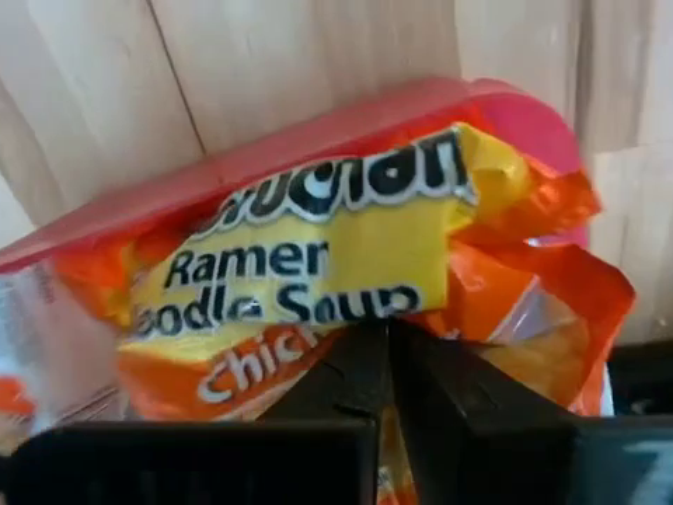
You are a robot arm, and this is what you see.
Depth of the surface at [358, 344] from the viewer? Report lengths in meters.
0.083

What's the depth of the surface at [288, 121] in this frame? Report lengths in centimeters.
16.2

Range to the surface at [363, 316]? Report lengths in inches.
3.5

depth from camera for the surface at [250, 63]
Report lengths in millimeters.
153

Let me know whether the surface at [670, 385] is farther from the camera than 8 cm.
yes

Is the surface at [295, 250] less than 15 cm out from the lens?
yes

